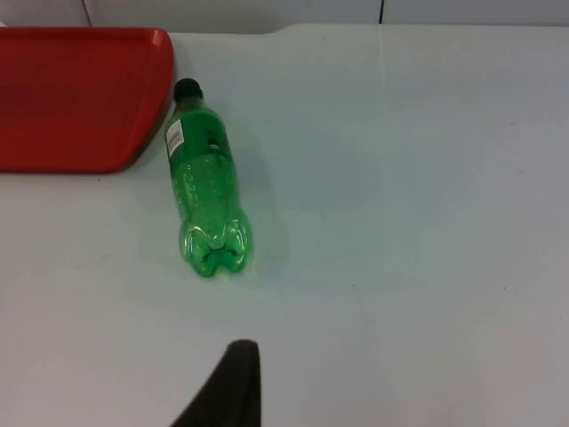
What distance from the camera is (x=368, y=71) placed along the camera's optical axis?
66.6cm

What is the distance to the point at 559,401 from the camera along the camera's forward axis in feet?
1.313

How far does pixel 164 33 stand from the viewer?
686 millimetres

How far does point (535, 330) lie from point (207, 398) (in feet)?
1.361

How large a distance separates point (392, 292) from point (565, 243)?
0.169 metres

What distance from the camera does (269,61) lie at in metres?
0.683

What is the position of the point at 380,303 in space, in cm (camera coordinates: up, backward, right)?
(-6.3, -45.6, 8.1)

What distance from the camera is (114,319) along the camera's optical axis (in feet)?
1.478

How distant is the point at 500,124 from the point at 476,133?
0.033 m

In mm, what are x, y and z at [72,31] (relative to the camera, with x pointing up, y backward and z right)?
(256, -710, -274)

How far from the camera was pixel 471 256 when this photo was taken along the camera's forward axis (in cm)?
48.6

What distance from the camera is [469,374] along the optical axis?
1.364ft

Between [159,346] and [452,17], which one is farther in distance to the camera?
[452,17]

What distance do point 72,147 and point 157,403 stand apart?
308 millimetres

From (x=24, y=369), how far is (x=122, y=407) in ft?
0.287

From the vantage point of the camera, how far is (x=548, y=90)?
0.637m

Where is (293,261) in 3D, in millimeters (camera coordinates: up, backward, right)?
(-29, -485, 9)

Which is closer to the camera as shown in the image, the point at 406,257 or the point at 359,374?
the point at 359,374

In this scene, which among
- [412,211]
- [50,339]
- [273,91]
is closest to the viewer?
[50,339]

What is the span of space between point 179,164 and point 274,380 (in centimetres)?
21.2

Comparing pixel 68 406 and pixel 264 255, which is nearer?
pixel 68 406

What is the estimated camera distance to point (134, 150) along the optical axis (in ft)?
1.856

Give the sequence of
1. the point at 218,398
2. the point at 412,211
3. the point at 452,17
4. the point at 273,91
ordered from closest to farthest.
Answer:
the point at 218,398 < the point at 412,211 < the point at 273,91 < the point at 452,17
